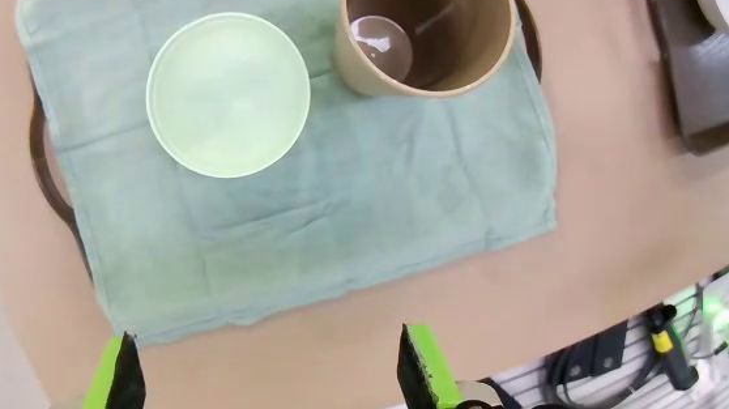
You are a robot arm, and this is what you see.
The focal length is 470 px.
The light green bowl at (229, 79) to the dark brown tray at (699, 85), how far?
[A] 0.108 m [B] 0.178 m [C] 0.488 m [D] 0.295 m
C
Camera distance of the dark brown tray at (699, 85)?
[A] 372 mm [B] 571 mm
A
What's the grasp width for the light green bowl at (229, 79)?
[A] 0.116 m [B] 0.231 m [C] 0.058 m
A
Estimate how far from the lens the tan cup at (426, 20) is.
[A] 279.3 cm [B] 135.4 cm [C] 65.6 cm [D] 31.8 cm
D
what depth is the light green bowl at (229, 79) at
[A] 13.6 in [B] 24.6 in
A
